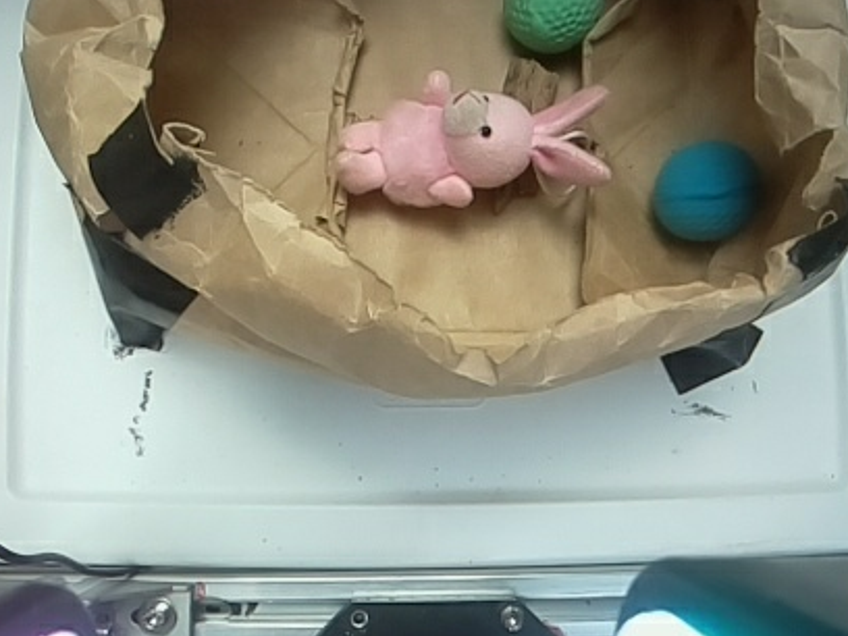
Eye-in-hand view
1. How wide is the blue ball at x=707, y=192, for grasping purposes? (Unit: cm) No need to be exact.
4cm wide.
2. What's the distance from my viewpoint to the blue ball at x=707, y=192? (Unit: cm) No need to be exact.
I'd estimate 27cm.
